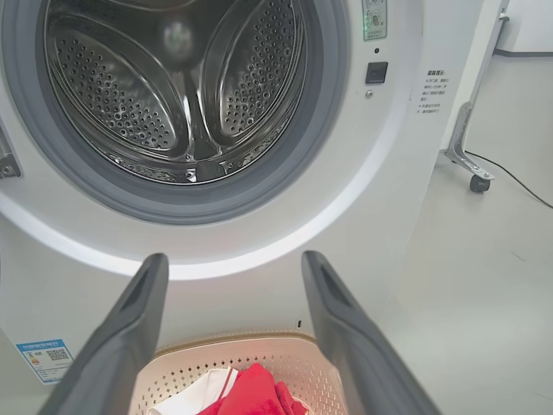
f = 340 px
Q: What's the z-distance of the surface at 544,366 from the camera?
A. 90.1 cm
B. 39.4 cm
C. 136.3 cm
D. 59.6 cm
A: D
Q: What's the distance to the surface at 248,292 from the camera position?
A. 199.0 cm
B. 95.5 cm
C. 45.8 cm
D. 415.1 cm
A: C
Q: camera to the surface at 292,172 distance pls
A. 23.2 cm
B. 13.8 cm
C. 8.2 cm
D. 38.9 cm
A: D
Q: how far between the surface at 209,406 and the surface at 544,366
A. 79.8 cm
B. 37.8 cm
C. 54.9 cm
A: C
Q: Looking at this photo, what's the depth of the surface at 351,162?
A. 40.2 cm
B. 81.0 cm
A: A
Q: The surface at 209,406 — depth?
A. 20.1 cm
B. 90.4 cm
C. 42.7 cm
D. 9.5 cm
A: C
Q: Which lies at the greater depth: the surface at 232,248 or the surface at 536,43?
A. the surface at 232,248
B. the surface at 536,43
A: B
